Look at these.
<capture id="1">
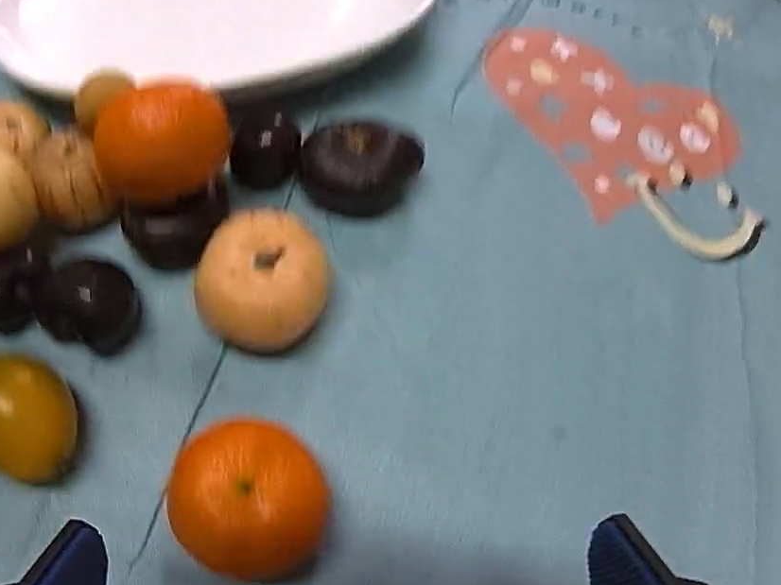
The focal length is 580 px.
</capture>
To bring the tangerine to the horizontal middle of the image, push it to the right.
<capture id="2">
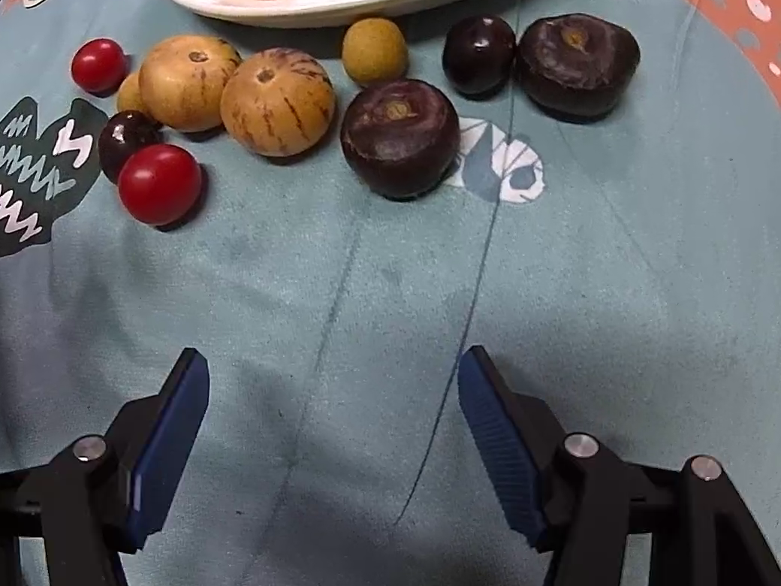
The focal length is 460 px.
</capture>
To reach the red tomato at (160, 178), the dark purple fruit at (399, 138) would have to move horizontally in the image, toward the left.
